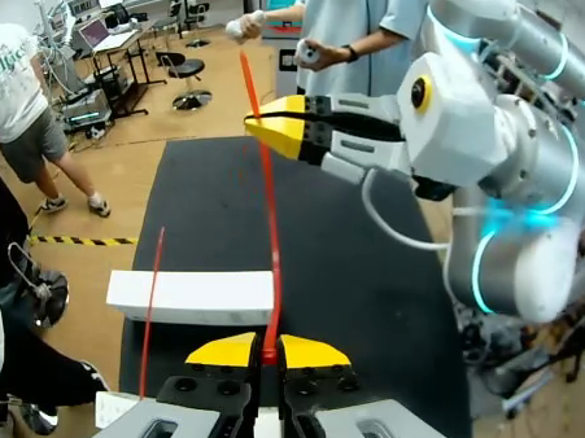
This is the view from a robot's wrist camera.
Which of these two is further from the camera: point [123, 84], point [278, 200]?
Point [123, 84]
Point [239, 258] and point [42, 227]: which of them is farther from the lens?
Point [42, 227]
Okay, point [112, 253] versus point [422, 397]: which one's closer to the camera?
Point [422, 397]
At what distance from the camera does point [226, 104] appear? [metres]
Roughly 2.23 meters
What's the as-the-crow-flies distance from point [112, 253] to point [278, 200]? [metres]
Roughly 1.25 meters
